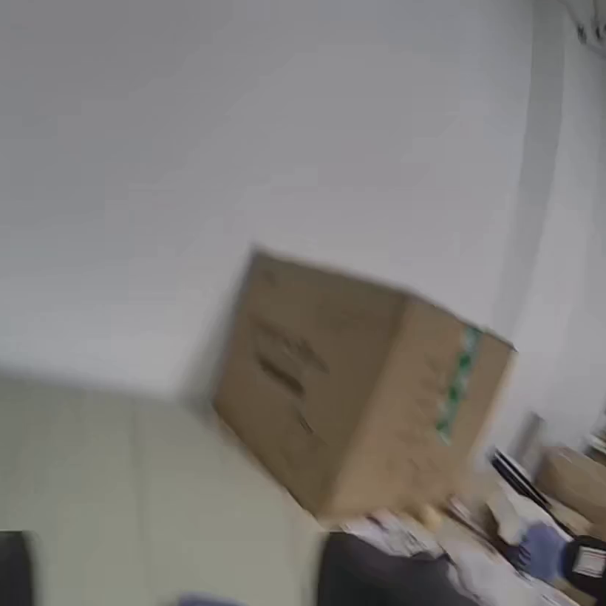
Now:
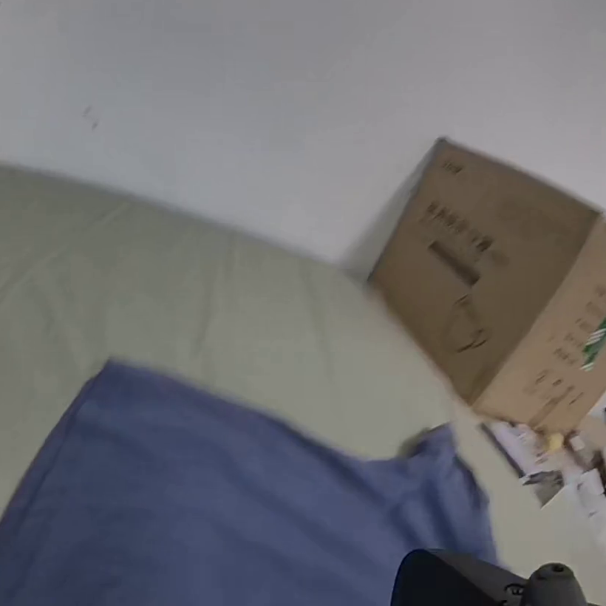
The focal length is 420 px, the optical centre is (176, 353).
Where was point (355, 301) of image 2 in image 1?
[192, 433]
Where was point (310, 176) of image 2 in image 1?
[129, 315]
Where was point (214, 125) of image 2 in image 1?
[28, 281]
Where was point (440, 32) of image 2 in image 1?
[243, 145]
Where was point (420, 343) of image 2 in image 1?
[261, 458]
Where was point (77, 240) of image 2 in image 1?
out of view
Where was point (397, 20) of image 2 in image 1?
[198, 143]
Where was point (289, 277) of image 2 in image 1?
[113, 423]
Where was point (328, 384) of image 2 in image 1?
[134, 538]
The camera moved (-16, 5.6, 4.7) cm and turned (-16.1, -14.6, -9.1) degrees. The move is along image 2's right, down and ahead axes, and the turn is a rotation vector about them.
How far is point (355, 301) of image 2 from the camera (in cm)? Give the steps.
In image 1: (192, 433)
Lens distortion: too large to triangulate
Depth: about 97.3 cm
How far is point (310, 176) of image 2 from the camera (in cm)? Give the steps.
In image 1: (129, 315)
Lens distortion: too large to triangulate
Depth: about 103.7 cm
